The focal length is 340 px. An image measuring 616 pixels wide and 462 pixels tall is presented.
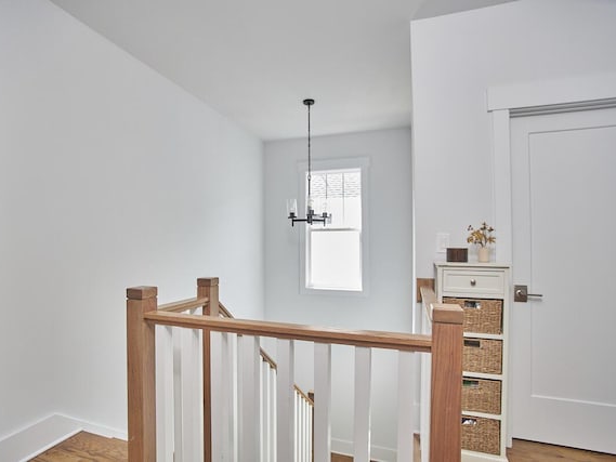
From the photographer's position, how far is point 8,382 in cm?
176

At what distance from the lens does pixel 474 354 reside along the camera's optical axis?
1796mm

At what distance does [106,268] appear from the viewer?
2.32 m

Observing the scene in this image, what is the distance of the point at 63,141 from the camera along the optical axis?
2.04m

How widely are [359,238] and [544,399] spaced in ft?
9.11

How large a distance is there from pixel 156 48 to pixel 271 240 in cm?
288

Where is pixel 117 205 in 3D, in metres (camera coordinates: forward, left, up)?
(2.44, 1.38, 0.19)

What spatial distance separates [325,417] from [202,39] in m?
2.45

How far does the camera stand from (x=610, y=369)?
6.26 feet

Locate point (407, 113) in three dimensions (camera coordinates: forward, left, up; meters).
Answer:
(3.89, -1.12, 1.33)

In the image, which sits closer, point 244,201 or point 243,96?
point 243,96

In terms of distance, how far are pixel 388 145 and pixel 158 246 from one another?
304 centimetres

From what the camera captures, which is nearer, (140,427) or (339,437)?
(140,427)

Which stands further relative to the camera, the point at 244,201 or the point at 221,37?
the point at 244,201

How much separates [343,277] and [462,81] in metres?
2.99

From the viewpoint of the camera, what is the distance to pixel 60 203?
2026 mm

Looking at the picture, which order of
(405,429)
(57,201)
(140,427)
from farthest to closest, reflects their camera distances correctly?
(57,201), (140,427), (405,429)

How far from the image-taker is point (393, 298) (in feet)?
14.3

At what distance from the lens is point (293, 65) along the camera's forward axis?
275cm

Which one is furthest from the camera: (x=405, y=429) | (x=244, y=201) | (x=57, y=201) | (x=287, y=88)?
(x=244, y=201)

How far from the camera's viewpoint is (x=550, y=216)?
201cm

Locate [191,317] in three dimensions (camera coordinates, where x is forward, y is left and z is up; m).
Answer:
(1.33, 0.46, -0.34)

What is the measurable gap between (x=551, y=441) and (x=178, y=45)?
344cm
